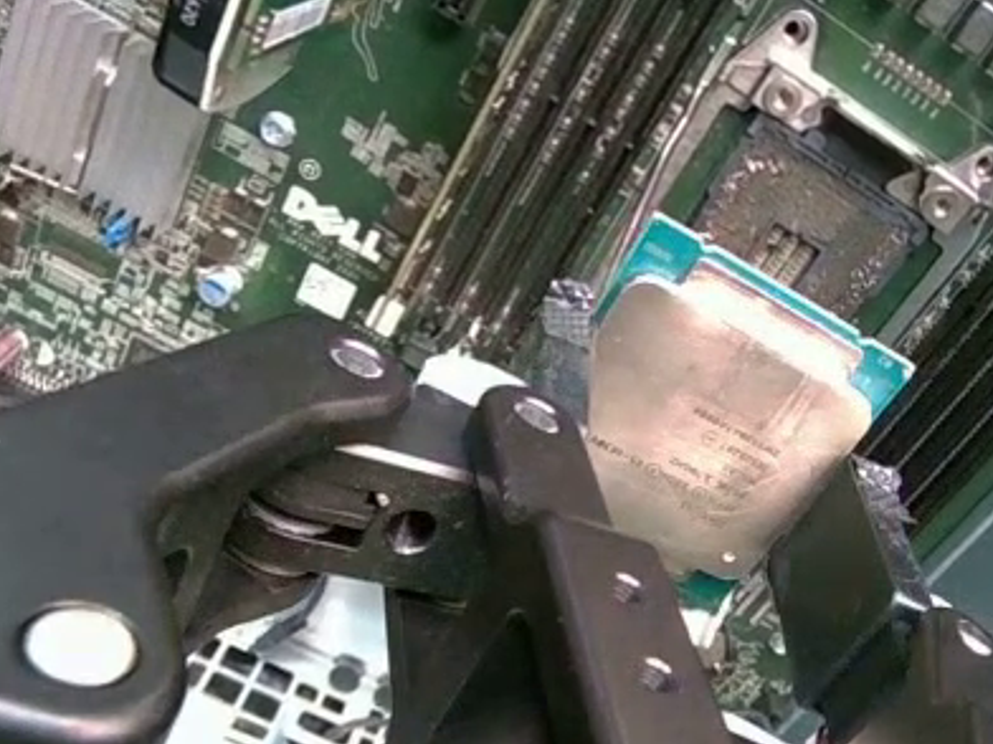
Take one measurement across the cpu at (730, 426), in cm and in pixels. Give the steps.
Physical size: about 4.3 cm
Opposite edges: (594, 314), (811, 493)
Size in the image = sqrt((811 - 594)^2 + (493 - 314)^2) = 281 px
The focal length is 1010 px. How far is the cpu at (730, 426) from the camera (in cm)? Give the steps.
Depth = focal length * physical size / size in the image = 1010 * 4.3 / 281 = 15.5 cm
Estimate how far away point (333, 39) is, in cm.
23.0
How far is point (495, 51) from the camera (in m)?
0.230
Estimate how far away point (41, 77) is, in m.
0.228
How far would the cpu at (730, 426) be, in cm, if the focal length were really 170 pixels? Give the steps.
Depth = focal length * physical size / size in the image = 170 * 4.3 / 281 = 2.6 cm
